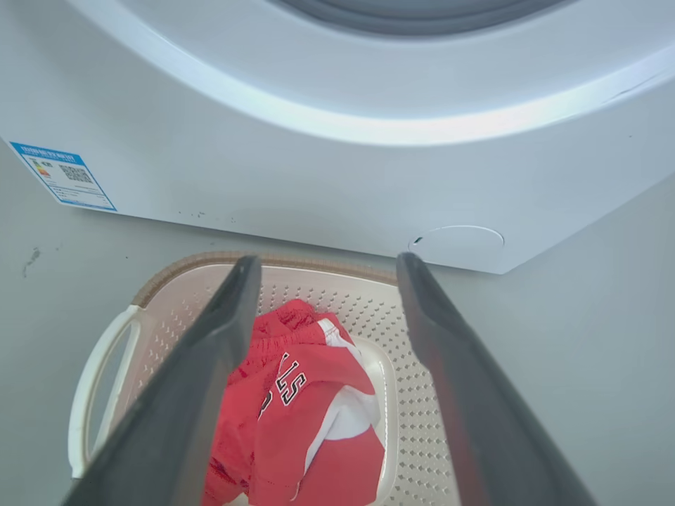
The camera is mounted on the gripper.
nearest pick (the spot at pixel column 48, row 329, the spot at pixel column 12, row 488) ... the spot at pixel column 12, row 488
the spot at pixel column 335, row 292 distance from the spot at pixel column 143, row 103 ... 23.4 cm
farther item, the spot at pixel column 143, row 103 vs the spot at pixel column 335, row 292 ... the spot at pixel column 335, row 292
d(the spot at pixel column 18, row 431, the spot at pixel column 48, row 329) ... 10.5 cm
distance from camera to the spot at pixel column 532, row 173 ... 30.3 cm
lens-to-spot at pixel column 18, row 431 distance ... 34.7 cm
